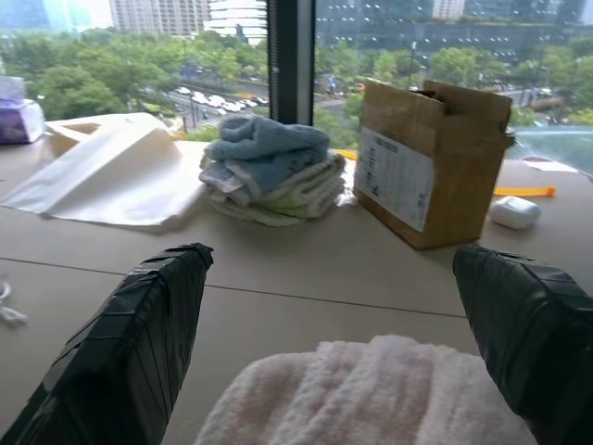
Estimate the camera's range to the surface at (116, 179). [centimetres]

~43.0 centimetres

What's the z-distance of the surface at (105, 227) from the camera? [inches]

~14.5 inches

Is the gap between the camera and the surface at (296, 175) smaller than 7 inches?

no

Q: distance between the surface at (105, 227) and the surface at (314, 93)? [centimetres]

~43.9 centimetres

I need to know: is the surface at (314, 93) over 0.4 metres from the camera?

yes

